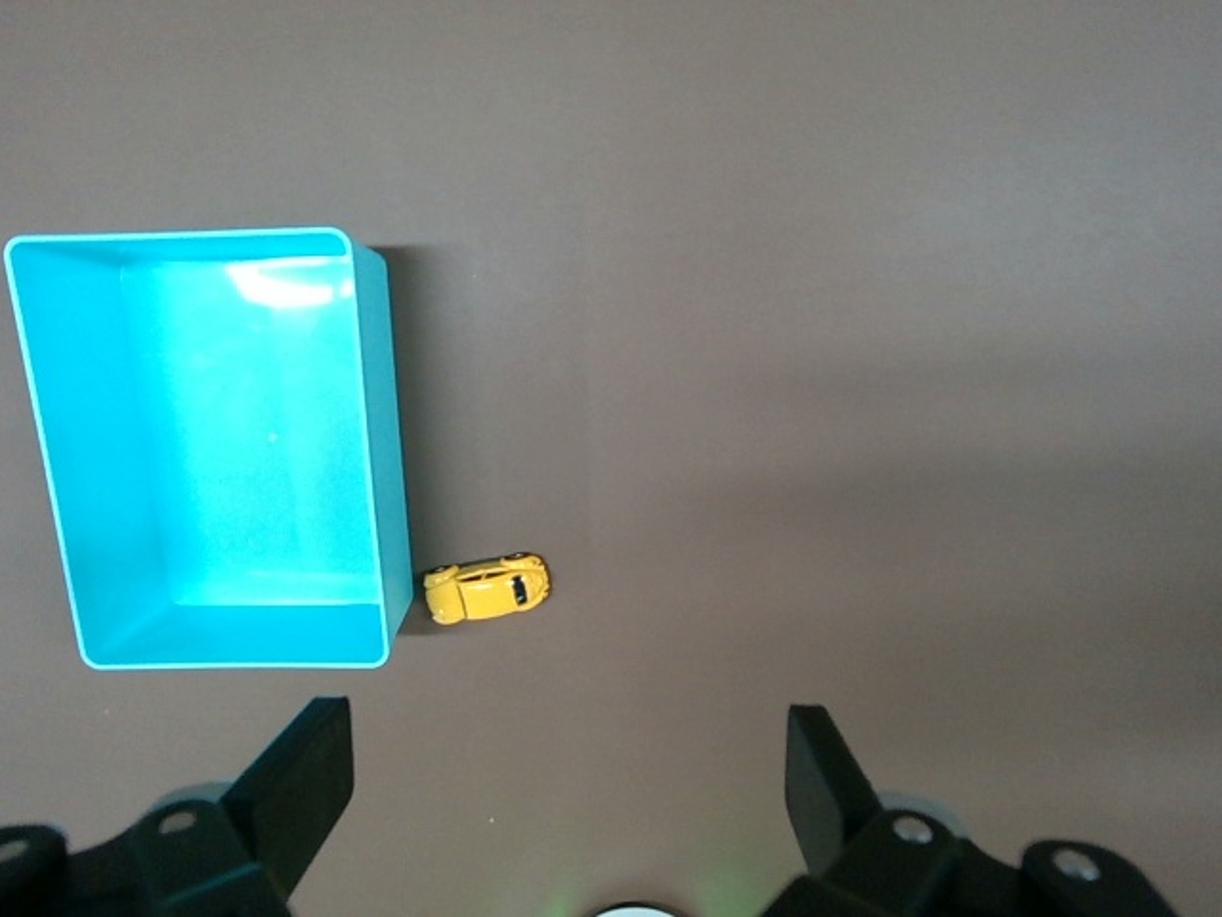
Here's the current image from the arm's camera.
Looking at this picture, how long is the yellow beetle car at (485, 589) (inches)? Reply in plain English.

From one end to the other, the yellow beetle car at (485, 589) is roughly 4.3in.

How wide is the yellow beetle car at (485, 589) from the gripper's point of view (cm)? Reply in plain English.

For the yellow beetle car at (485, 589), the width is 4.9cm.

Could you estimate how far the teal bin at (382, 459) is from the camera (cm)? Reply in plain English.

The distance from the camera to the teal bin at (382, 459) is 56.7cm.

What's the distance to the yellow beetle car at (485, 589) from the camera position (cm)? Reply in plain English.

From where the picture was taken, the yellow beetle car at (485, 589) is about 62.6cm away.

